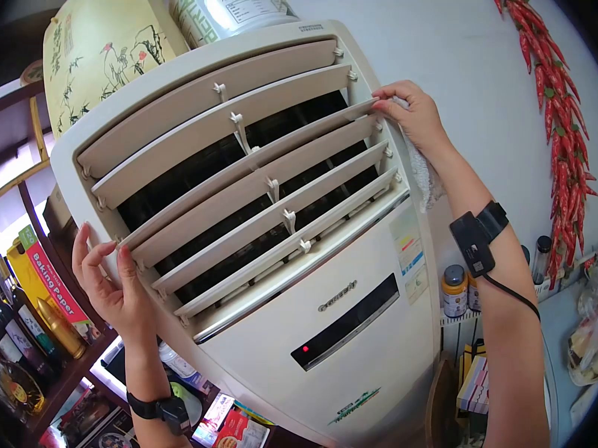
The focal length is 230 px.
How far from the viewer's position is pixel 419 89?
25.7 cm

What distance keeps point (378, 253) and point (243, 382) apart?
286 mm

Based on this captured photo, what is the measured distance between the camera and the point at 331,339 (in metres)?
0.328

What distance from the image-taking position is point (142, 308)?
19.4 cm

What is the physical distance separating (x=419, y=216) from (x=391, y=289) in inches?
5.42

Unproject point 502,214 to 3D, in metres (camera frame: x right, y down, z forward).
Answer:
(0.248, -0.014, 0.198)

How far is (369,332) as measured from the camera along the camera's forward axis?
0.363m

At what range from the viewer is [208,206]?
24.9 centimetres

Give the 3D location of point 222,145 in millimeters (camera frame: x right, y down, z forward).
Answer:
(-128, -133, 359)

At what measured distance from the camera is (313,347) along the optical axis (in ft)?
1.039

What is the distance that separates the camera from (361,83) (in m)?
0.300

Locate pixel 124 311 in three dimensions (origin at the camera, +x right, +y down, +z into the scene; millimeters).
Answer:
(-177, 89, 173)

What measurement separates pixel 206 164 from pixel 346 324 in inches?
13.42

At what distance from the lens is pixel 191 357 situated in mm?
250

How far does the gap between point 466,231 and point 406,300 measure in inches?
9.51

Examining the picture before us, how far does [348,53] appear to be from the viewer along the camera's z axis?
0.276 m
